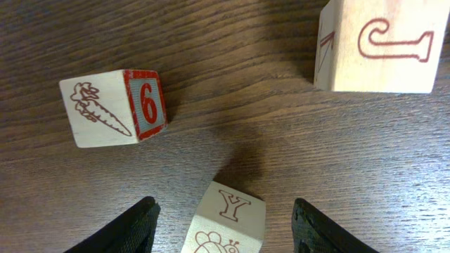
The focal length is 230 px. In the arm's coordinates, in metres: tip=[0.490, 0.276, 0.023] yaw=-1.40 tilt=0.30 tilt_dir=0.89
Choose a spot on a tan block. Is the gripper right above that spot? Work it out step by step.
Tan block: at (227, 227)
Spot straight below the gripper: (224, 204)
Offset right in the image ≈ 0.003 m
Offset up in the image ≈ -0.007 m
Image right, in the arm's axes = (cos(yaw), sin(yaw)) = (cos(-1.40), sin(-1.40)) = (0.170, -0.985)
Image up, in the arm's axes = (-sin(yaw), cos(yaw)) = (0.985, 0.170)
Move = offset right × image right + offset up × image up = 0.003 × (0.170, -0.985) + (-0.007) × (0.985, 0.170) = (-0.006, -0.004) m
Target = tip + move = (0.490, 0.276) + (-0.006, -0.004) = (0.484, 0.272) m
Length of the move = √((-0.006)² + (-0.004)²) = 0.007 m
Lined up (within 0.02 m)? 0.007 < 0.02, so yes
